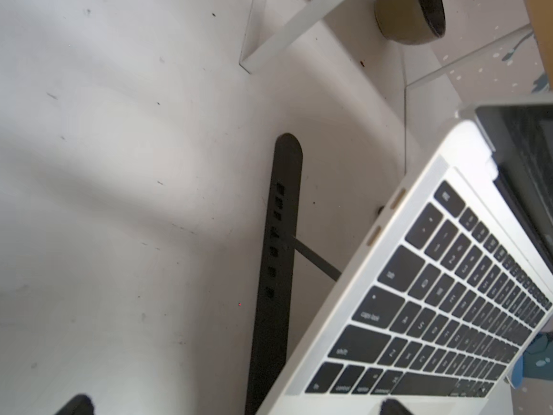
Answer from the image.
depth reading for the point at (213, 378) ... 17.6 centimeters
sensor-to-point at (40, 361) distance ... 11.8 centimeters
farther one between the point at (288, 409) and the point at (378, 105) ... the point at (378, 105)
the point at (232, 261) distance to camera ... 20.3 centimeters
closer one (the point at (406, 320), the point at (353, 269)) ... the point at (353, 269)
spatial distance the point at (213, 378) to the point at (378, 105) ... 35.5 centimeters
